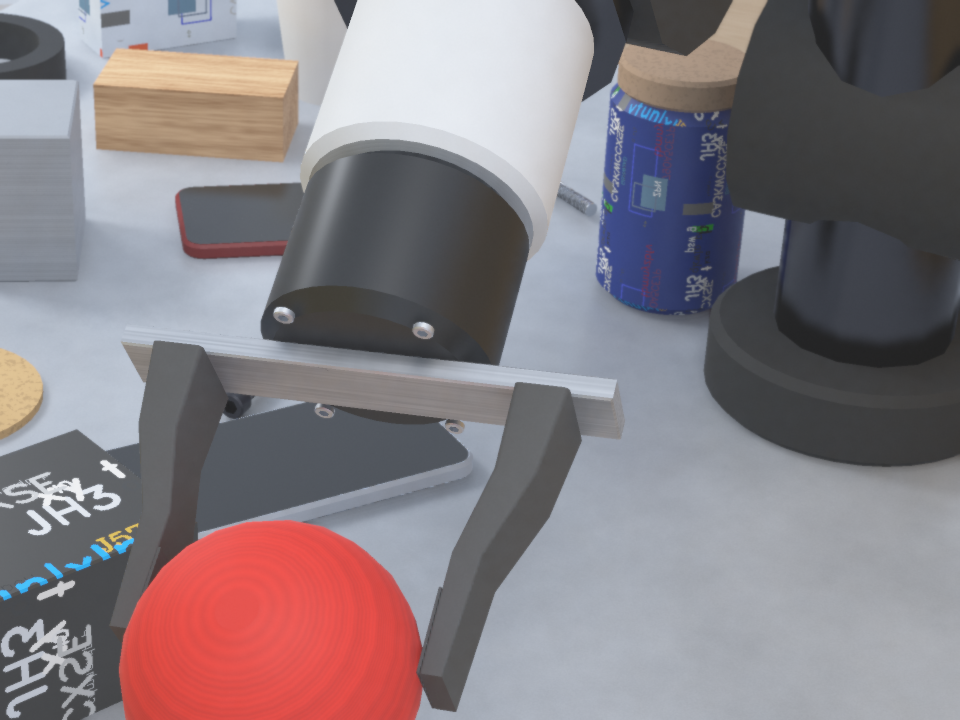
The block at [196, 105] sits 112.2 cm from the camera.
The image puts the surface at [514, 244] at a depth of 49.9 cm.
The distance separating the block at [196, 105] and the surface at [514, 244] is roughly 65.3 cm.
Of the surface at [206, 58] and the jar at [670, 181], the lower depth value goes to the jar at [670, 181].
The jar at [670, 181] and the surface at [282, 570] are 55.7 cm apart.
